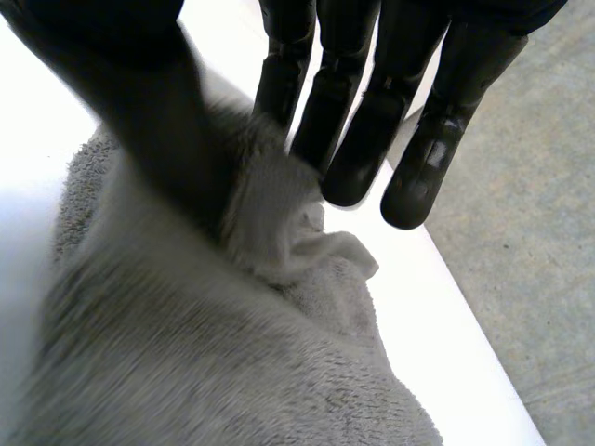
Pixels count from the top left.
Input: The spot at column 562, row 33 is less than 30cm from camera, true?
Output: No
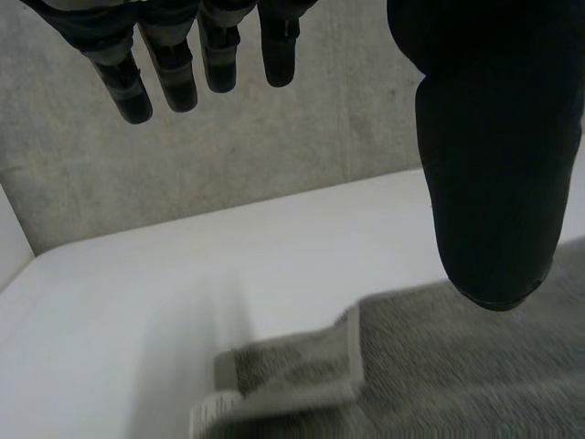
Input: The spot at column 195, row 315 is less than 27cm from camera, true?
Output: No
